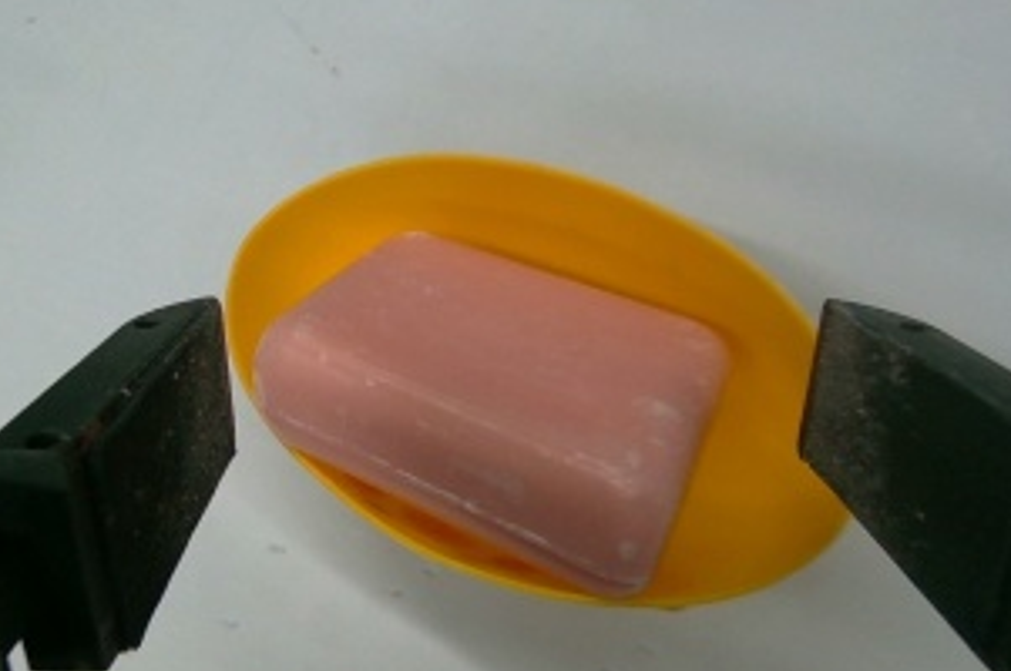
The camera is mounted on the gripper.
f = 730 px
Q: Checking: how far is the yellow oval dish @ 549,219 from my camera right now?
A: 15.5 cm
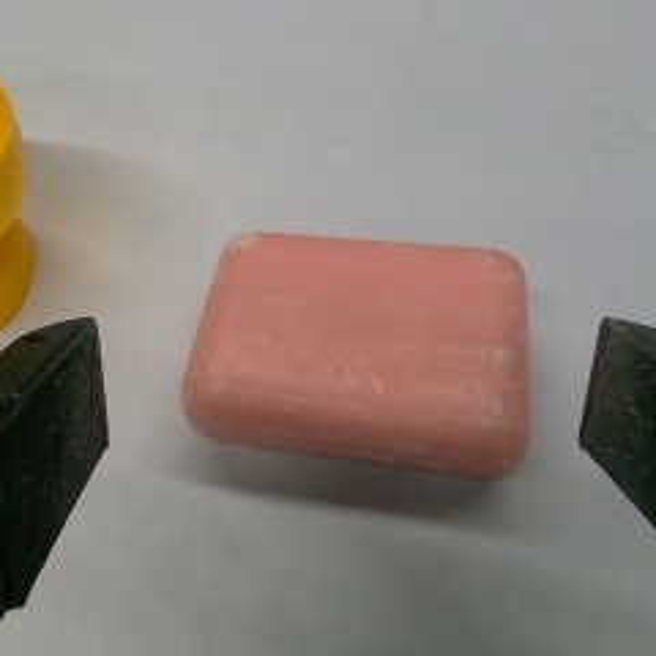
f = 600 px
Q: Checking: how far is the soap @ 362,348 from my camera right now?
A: 13.1 cm
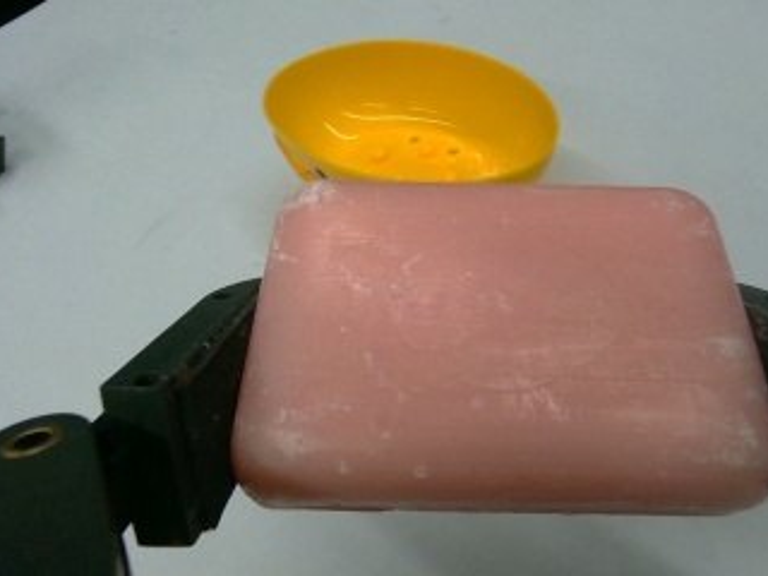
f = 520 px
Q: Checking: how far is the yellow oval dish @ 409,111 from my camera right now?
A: 23.5 cm
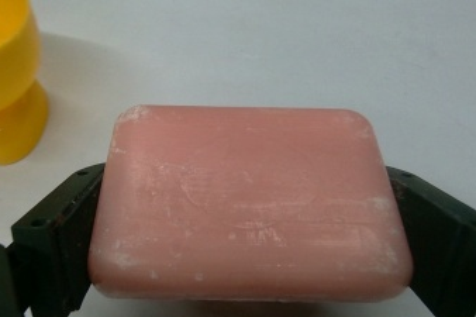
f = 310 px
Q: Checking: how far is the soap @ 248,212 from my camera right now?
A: 7.0 cm
